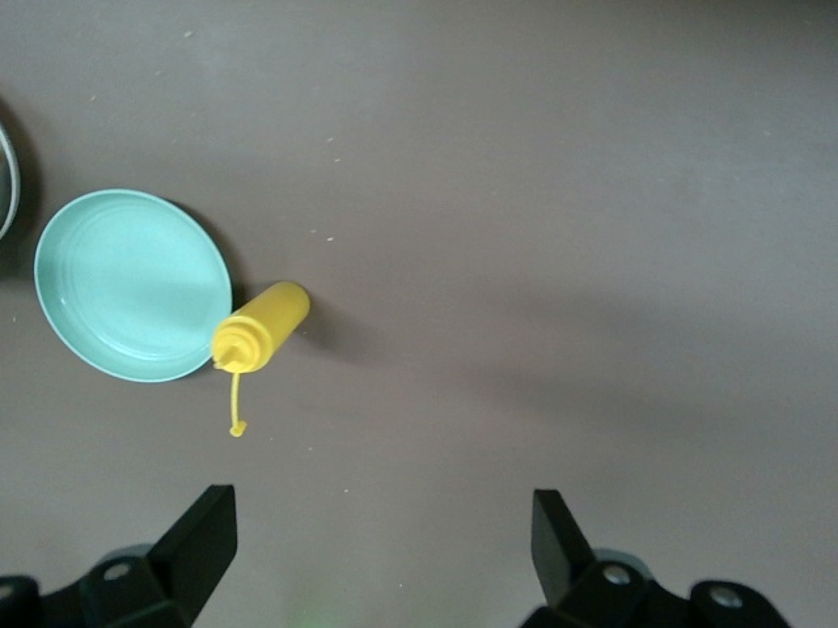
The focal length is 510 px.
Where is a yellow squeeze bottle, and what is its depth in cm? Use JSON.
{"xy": [249, 336], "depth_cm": 38.5}
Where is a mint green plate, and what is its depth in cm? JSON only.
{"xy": [132, 280], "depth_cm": 52.4}
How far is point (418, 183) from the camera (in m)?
0.492
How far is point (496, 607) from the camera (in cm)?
63.5
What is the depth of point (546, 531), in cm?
12.9
